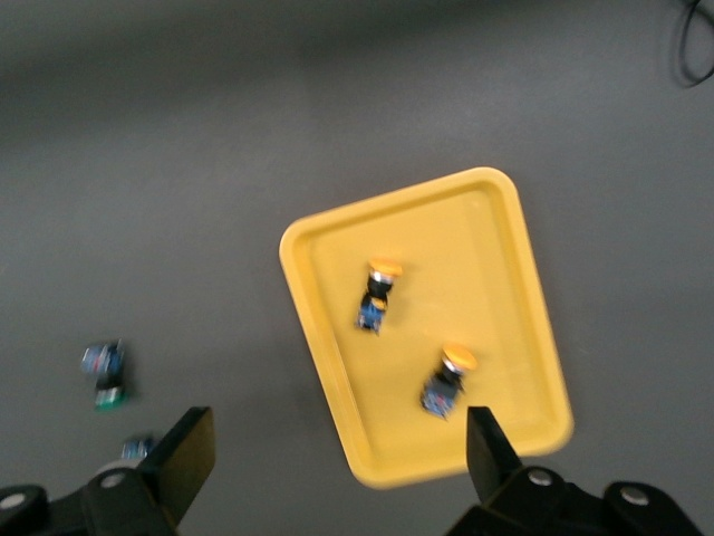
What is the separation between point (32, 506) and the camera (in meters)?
0.096

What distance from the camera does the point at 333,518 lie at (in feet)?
1.875

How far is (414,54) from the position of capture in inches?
18.31

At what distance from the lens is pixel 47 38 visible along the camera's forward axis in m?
0.497

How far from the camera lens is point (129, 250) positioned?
1.764ft

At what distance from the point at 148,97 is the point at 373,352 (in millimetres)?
401

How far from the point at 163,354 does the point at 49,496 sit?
27.7 centimetres

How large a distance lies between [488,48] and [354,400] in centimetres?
43.4

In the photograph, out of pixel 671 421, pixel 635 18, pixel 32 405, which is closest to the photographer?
pixel 635 18

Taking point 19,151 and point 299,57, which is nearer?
point 299,57

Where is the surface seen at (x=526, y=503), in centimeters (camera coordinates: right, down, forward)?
(3.7, 5.2, 9.4)

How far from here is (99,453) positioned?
0.585m

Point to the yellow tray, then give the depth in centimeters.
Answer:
[335, 380], 51.8 centimeters

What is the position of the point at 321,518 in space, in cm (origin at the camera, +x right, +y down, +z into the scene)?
(-5.1, 33.3, 57.3)

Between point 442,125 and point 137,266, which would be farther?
point 137,266

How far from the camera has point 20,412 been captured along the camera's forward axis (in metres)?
0.582

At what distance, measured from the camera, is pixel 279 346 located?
53.9 cm

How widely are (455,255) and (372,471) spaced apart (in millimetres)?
283
